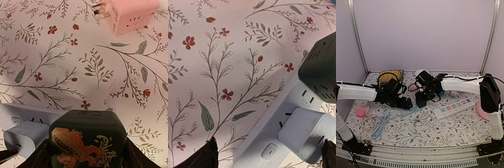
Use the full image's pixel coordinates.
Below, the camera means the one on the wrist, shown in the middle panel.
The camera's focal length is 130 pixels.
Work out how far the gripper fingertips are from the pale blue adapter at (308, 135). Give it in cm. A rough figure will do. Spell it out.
Three centimetres
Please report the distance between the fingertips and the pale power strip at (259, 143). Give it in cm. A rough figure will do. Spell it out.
Three centimetres
